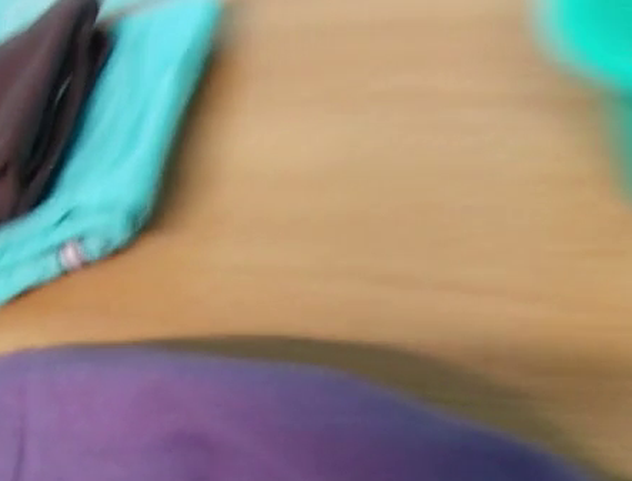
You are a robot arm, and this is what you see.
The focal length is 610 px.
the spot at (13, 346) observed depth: 30 cm
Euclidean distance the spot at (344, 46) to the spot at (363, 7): 4 cm
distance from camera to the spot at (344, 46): 36 cm
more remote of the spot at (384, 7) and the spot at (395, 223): The spot at (384, 7)
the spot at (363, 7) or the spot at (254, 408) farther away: The spot at (363, 7)
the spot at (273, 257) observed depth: 28 cm
